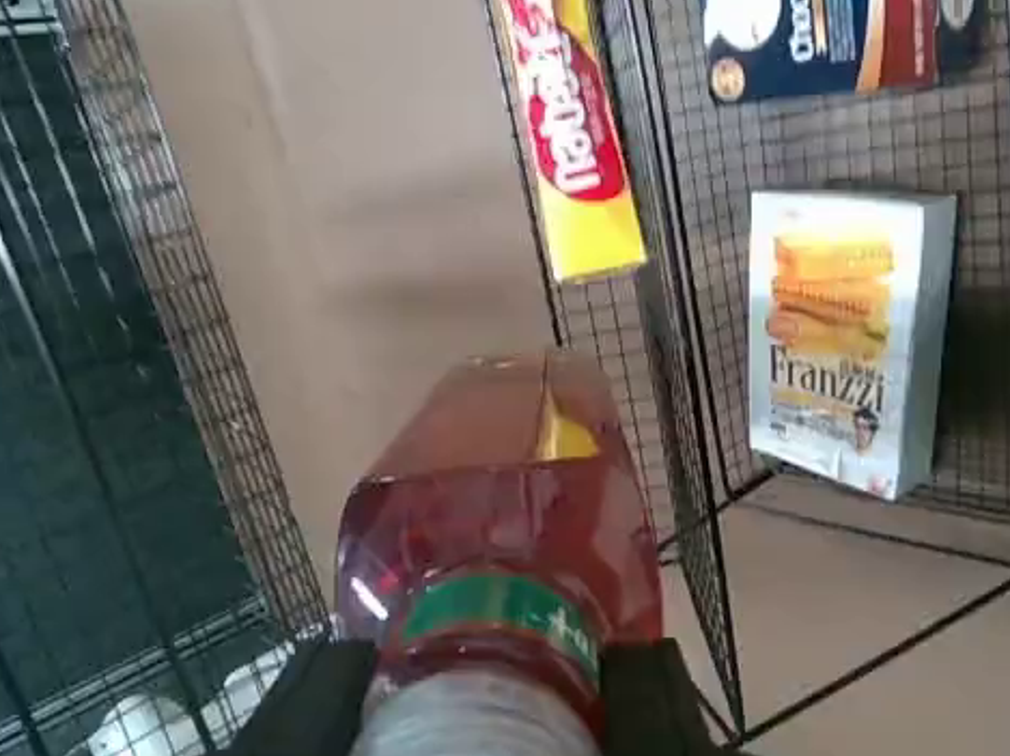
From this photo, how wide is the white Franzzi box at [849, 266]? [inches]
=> 4.0 inches
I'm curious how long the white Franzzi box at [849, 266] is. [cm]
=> 15.8 centimetres
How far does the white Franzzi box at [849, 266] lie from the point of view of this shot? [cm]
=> 42.0 centimetres
